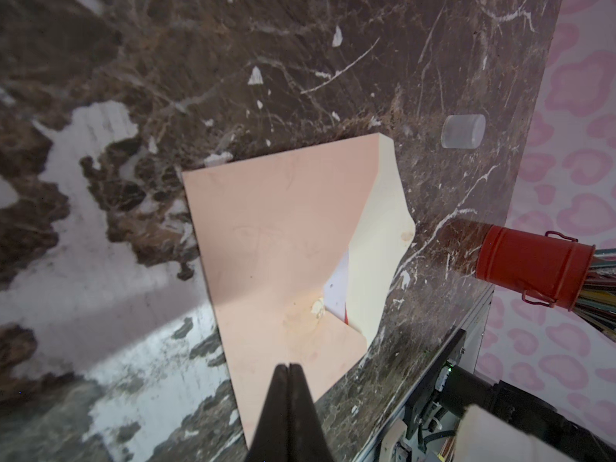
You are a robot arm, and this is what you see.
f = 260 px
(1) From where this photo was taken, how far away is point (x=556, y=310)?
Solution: approx. 22.7 inches
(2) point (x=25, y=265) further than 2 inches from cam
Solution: yes
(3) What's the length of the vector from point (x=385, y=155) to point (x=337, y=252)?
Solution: approx. 2.8 inches
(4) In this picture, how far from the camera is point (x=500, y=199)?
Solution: approx. 18.0 inches
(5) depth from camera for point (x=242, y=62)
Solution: approx. 3.8 inches
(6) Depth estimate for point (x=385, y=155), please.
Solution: approx. 7.0 inches
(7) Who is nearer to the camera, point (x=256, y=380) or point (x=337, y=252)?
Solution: point (x=256, y=380)
